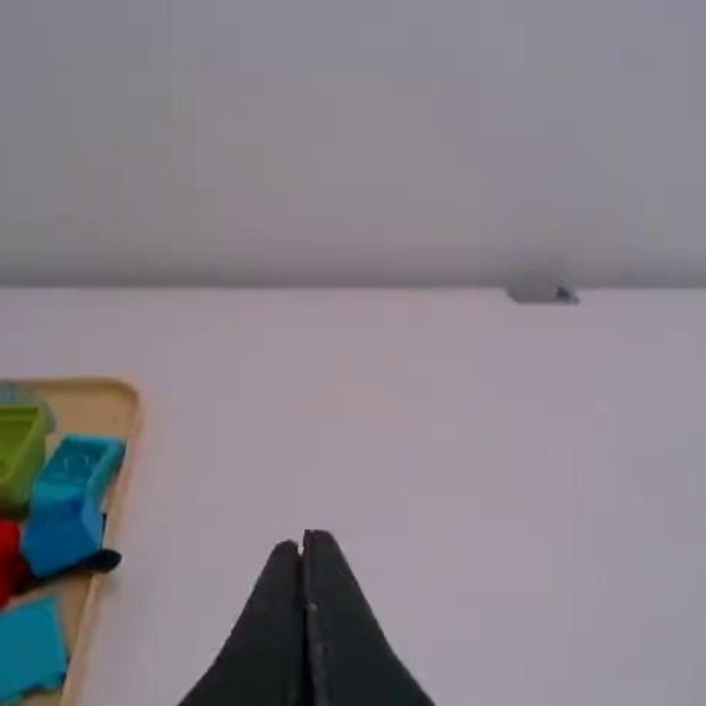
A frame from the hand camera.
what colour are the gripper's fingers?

they're dark grey, almost black.

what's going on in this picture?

a dark two-fingered gripper points out over a mostly empty pale surface, with a tray of colourful toy-like pieces at the left edge.

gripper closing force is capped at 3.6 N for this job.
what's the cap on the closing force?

it's capped at 3.6 N.

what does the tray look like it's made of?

it looks like light wood.

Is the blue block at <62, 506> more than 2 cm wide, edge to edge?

Yep

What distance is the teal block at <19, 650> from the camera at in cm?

23.8 cm

